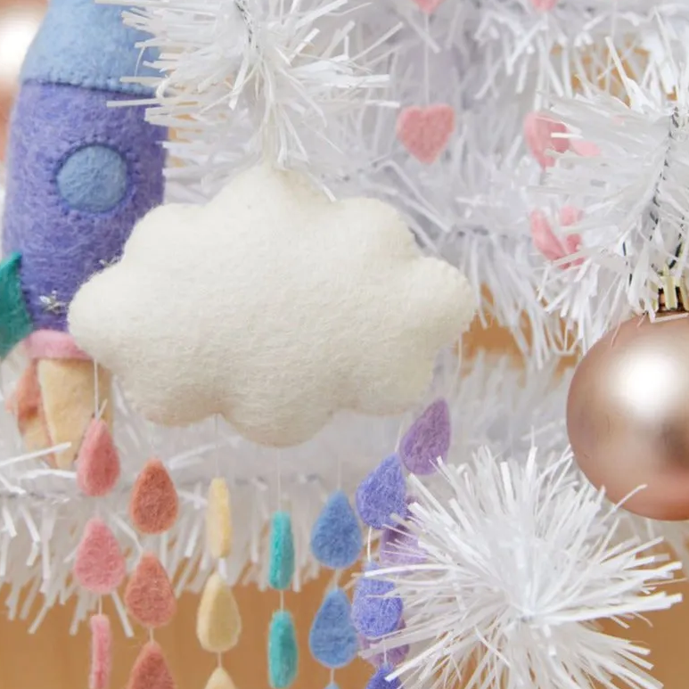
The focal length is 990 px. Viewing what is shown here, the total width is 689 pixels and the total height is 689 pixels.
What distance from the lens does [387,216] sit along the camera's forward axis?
40cm

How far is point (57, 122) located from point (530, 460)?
0.24m

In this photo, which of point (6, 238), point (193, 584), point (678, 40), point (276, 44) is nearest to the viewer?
point (276, 44)

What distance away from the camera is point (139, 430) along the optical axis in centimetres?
54

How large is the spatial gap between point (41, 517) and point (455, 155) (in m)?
0.29

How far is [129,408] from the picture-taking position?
536mm

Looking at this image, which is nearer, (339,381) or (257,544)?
(339,381)

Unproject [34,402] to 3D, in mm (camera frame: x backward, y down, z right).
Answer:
(-462, 27, -146)

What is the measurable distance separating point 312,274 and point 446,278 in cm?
5

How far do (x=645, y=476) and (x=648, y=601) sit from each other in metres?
0.06

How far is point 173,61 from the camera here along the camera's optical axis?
0.38m

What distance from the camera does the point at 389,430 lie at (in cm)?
57

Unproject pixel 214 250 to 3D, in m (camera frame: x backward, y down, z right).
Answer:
(-0.38, -0.04, -0.05)

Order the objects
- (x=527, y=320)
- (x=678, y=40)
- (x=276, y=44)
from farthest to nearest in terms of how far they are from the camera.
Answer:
(x=527, y=320) > (x=678, y=40) > (x=276, y=44)

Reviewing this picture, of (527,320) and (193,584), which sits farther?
(527,320)

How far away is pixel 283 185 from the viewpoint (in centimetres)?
39

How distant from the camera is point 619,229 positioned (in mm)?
379

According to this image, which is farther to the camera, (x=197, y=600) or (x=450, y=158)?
(x=197, y=600)

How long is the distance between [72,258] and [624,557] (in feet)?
0.84

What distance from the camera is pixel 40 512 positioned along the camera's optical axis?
0.50m

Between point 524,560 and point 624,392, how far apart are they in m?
0.08

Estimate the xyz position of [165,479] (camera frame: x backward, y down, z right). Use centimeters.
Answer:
(-45, 6, -8)

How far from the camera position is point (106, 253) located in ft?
1.42
